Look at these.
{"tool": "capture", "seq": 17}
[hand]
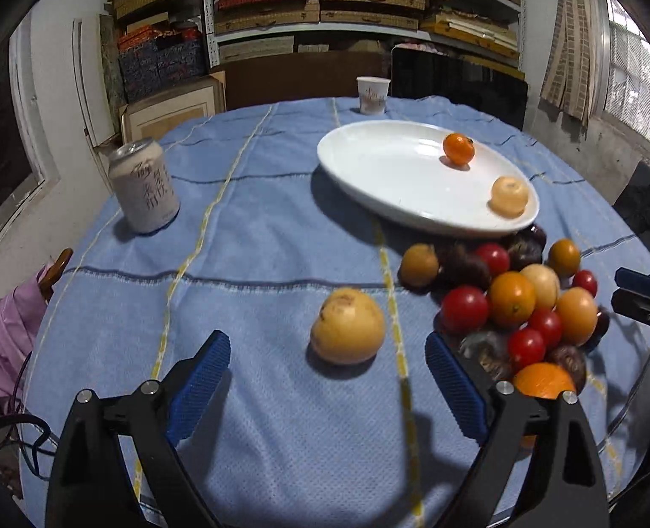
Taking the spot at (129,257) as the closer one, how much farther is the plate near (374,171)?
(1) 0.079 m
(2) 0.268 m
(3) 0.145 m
(1)

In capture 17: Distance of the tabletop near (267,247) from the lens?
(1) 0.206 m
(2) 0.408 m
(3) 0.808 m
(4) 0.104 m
(1)

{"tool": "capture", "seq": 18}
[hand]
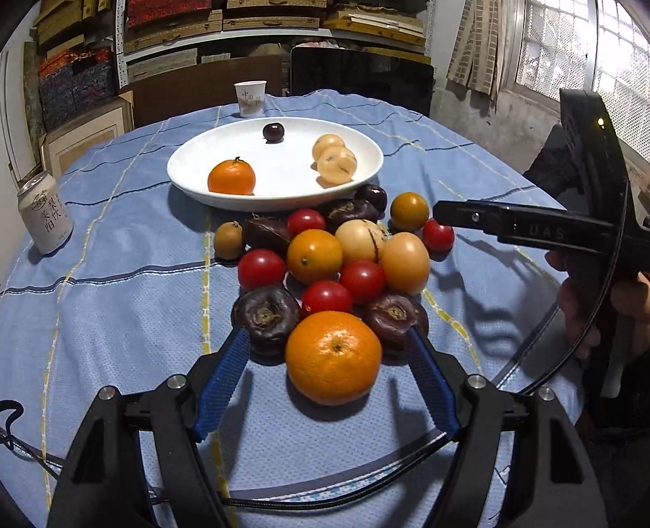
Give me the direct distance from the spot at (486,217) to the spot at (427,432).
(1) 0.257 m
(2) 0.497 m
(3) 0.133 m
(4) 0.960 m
(3)

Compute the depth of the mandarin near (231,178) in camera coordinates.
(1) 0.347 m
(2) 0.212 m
(2)

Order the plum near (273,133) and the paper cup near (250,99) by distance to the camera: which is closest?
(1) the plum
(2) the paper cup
(1)

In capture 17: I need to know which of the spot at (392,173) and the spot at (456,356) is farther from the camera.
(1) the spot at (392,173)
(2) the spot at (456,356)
(1)

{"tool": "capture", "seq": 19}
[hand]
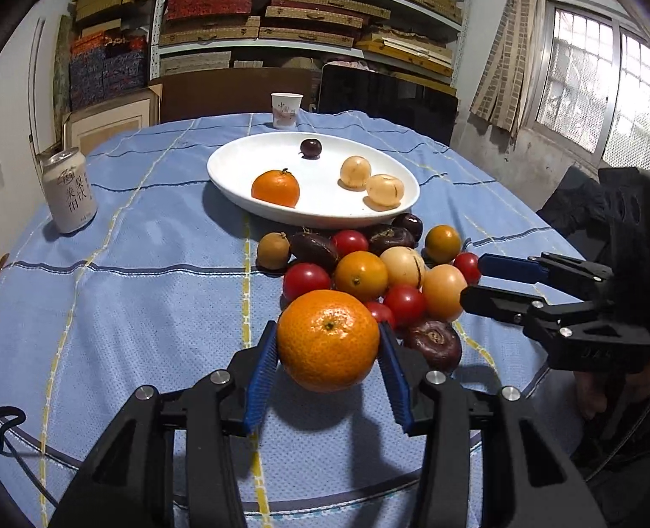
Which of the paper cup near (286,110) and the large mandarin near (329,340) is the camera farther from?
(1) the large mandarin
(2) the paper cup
(2)

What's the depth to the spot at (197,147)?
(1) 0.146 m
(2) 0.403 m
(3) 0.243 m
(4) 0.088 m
(2)

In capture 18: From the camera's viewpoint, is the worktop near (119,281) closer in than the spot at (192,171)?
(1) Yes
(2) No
(1)

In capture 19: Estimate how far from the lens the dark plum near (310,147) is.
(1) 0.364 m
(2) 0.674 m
(1)

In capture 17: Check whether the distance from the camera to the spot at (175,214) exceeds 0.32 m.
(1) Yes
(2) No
(2)

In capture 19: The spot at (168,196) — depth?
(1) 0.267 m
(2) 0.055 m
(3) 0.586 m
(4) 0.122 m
(1)

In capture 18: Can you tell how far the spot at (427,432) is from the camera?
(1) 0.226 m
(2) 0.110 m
(2)

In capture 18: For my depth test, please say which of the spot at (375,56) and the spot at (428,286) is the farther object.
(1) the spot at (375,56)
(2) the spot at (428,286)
(1)

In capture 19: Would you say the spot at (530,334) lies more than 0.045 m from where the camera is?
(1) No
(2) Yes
(2)

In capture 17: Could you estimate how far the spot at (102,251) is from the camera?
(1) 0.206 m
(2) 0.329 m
(1)

